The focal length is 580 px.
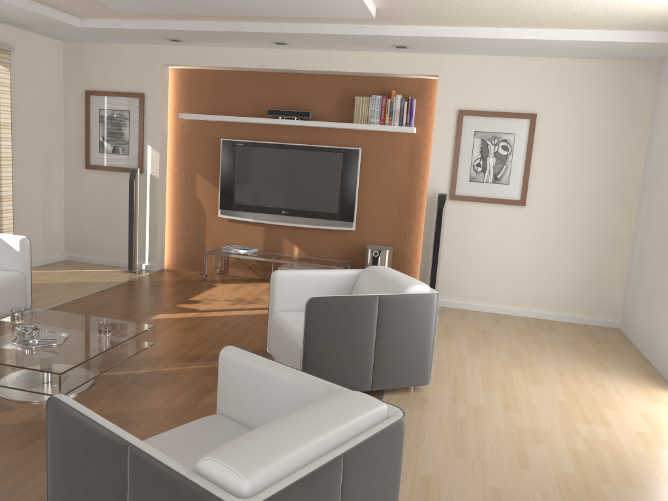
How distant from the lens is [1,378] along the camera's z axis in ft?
10.0

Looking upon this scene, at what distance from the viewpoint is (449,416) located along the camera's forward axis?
3.40 metres

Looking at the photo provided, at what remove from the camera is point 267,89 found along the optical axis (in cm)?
635

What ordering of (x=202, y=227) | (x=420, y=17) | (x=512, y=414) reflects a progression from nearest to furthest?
(x=512, y=414), (x=420, y=17), (x=202, y=227)

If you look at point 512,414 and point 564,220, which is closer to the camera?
point 512,414

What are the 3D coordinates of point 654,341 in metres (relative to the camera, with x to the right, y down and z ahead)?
(2.56, 0.73, 4.62)

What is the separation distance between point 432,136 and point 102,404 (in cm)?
417

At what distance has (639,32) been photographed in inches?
179

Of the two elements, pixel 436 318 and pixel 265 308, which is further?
pixel 265 308

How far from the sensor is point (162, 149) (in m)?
6.54

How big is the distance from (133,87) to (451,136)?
3538 mm

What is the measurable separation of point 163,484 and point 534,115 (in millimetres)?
5044

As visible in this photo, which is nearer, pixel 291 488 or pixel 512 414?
pixel 291 488

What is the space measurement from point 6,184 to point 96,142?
1100mm

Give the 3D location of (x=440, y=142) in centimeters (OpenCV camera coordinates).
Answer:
(107, -108, 578)

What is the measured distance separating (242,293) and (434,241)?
2.02 meters

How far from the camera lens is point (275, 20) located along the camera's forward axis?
508 cm

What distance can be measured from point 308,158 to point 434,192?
4.64 feet

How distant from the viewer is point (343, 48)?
5734 millimetres

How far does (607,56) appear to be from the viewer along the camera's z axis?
5196mm

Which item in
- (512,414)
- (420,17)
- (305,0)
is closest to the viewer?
(512,414)

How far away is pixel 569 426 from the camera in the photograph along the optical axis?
338 centimetres

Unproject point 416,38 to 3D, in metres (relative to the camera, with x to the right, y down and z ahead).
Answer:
(0.72, -1.84, 5.03)
